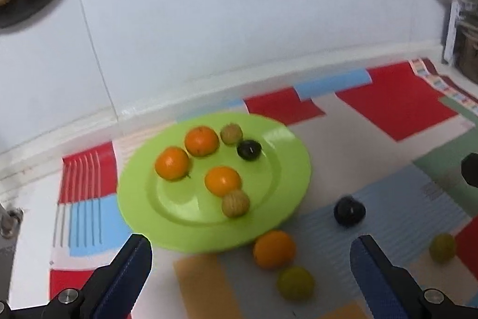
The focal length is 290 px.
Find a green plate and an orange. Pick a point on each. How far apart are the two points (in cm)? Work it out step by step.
Green plate: at (178, 215), depth ≈ 27.8 cm
Orange: at (221, 180), depth ≈ 27.8 cm
Offset in the image plane ≈ 5.8 cm
Depth offset = 27.8 − 27.8 = 0.0 cm
Total distance = √(offset in the image plane² + depth offset²) = √(5.8² + 0.0²) = 5.8 cm
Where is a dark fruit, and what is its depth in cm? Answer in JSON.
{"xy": [348, 209], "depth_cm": 24.2}
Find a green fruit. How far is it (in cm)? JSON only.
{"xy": [296, 285], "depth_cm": 19.5}
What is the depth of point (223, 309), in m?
0.20
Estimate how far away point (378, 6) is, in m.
0.43
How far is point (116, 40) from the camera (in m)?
0.32
